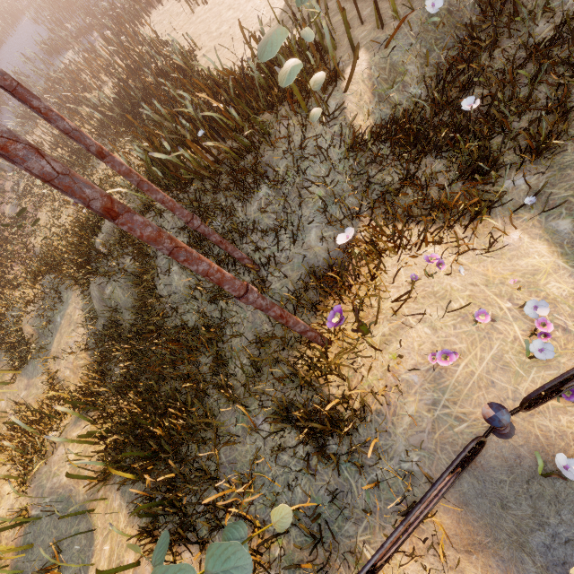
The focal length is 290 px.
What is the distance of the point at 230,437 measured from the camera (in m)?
4.34

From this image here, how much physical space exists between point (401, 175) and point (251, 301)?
3523 mm

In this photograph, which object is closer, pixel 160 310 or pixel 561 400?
pixel 561 400

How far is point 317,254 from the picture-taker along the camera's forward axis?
506cm

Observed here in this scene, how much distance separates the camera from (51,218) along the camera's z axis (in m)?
13.2

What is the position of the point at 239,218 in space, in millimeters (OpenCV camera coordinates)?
(-956, -1393, 5828)

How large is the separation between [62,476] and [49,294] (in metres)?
6.31

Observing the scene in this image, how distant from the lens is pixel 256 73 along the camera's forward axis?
6.20 metres

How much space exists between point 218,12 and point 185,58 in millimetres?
3152

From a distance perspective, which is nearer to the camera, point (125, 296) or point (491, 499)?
point (491, 499)

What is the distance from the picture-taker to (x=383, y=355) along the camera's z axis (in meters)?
3.32

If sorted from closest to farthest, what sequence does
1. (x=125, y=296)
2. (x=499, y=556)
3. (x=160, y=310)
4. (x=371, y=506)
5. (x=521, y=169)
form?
(x=499, y=556), (x=371, y=506), (x=521, y=169), (x=160, y=310), (x=125, y=296)

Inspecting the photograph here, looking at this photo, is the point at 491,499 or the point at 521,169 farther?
the point at 521,169

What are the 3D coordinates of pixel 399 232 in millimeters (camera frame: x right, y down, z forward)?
(1552, -748, 3957)

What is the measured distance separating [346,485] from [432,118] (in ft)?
17.4

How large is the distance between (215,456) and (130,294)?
508 centimetres

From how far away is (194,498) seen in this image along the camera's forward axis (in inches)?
167

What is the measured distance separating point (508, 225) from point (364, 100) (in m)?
3.25

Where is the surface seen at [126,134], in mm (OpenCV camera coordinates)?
(-6990, -6639, 12461)

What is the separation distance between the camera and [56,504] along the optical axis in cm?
609

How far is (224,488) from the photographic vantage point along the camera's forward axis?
3.95 m

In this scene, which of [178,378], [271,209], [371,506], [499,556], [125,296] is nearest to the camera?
[499,556]

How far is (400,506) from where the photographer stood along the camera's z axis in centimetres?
302
